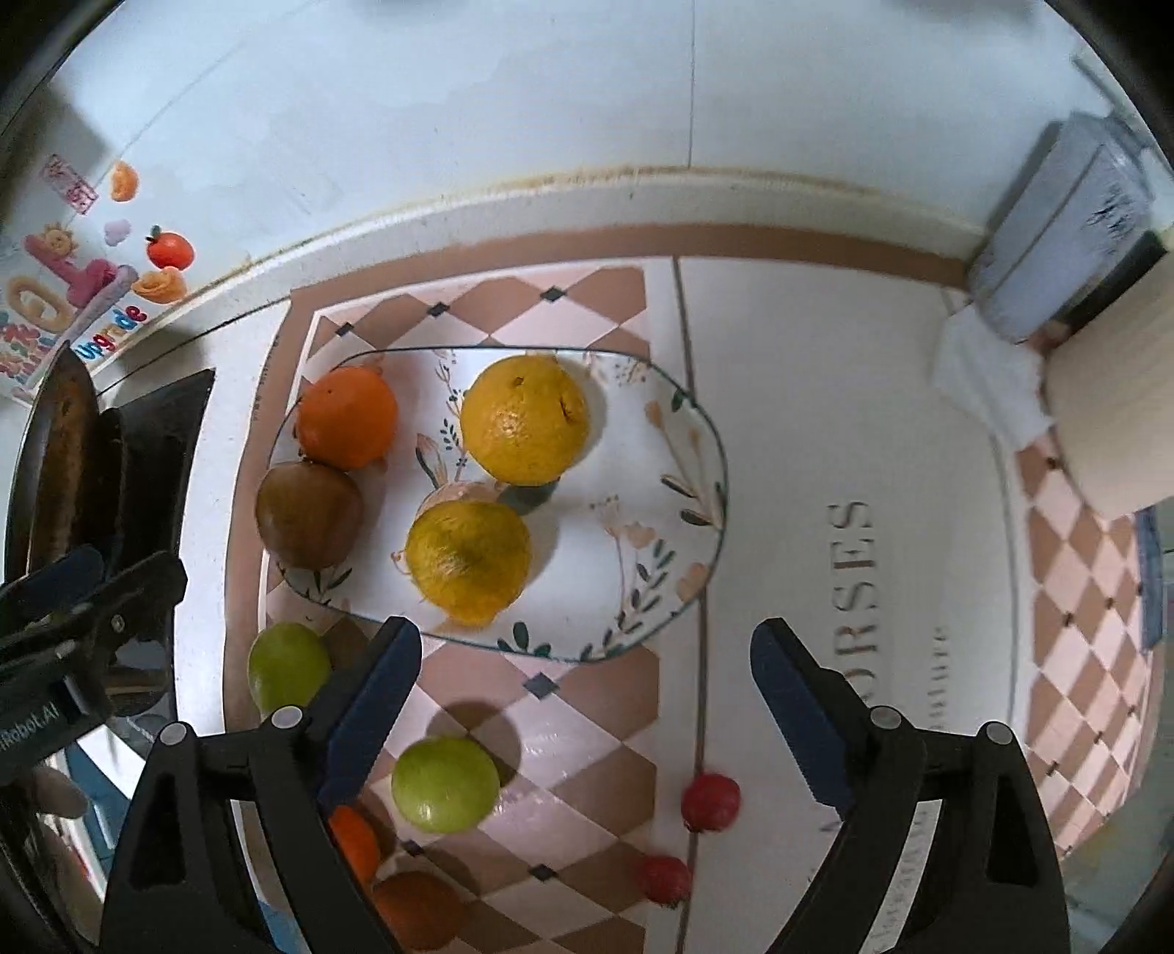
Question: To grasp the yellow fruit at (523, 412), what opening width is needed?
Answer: 6.0 cm

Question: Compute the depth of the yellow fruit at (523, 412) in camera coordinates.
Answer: 19.6 cm

